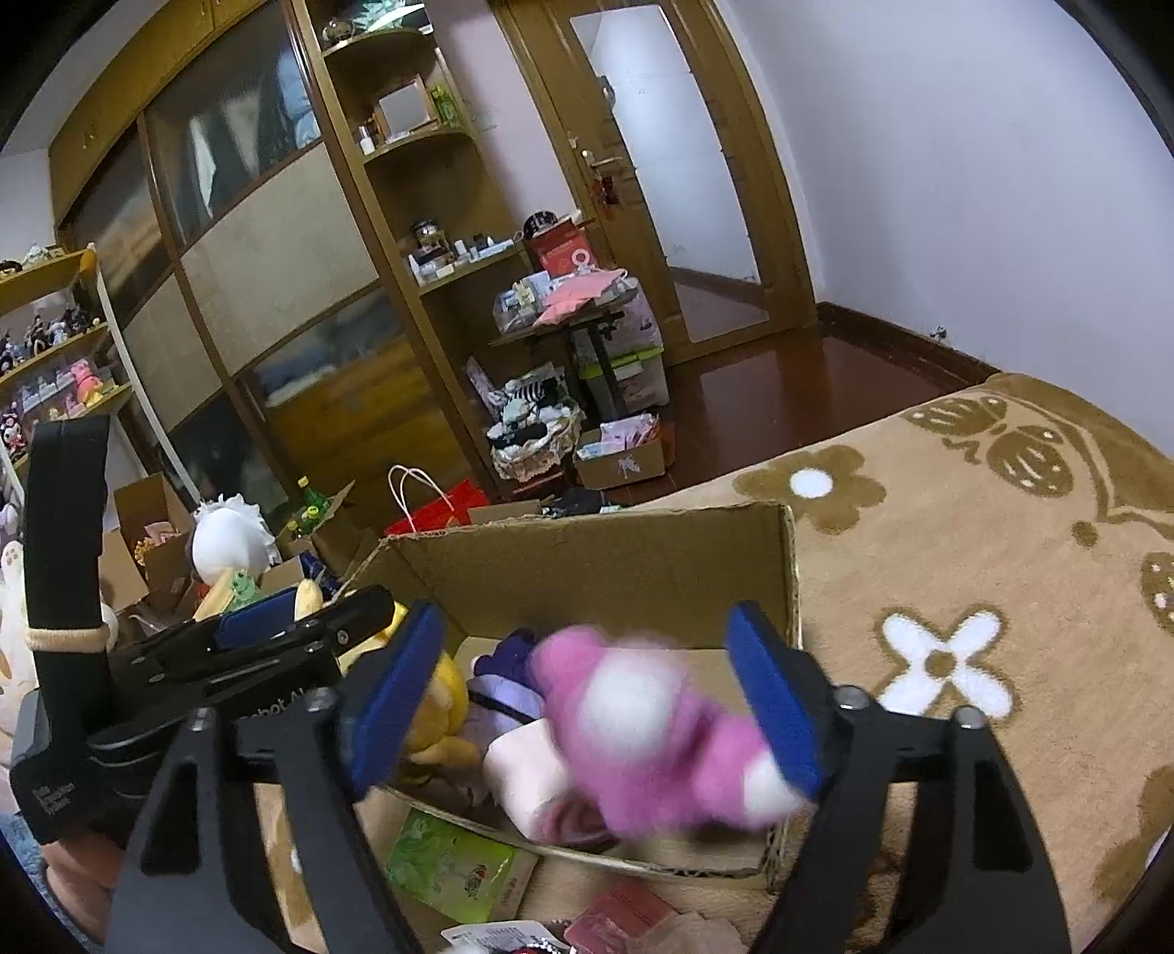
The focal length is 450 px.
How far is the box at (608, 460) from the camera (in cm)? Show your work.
Physical span ≈ 23.6 cm
Opposite edges: (574, 460), (664, 460)
Apparent span = 664 - 574 = 90 px
Distance from the camera = focal length × physical span / apparent span = 450 × 23.6 / 90 = 118.0 cm
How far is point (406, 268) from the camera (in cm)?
102.6
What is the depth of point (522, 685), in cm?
22.7
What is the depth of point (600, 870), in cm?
15.9
